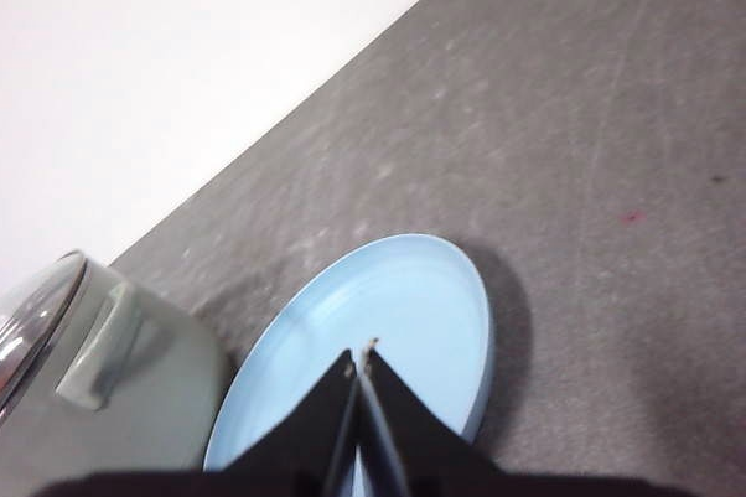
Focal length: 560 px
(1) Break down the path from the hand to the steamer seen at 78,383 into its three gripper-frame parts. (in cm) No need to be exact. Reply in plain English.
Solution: The TCP reaches the steamer seen at 78,383 after a tool-frame translation of 15 cm to the left, 10 cm down and 13 cm forward.
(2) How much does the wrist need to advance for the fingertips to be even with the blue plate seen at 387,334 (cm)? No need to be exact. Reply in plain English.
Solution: The forward distance from the fingertips along the gripper's pointing direction to the blue plate seen at 387,334 is 17 cm.
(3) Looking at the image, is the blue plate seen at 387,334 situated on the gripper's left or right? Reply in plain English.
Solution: To bring the tool in line with the blue plate seen at 387,334, nudge it right.
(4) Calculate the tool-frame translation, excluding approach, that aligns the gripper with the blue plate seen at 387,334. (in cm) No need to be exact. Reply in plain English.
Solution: Aligning the claw with the blue plate seen at 387,334 in the gripper frame takes 2 cm to the right and 9 cm down.
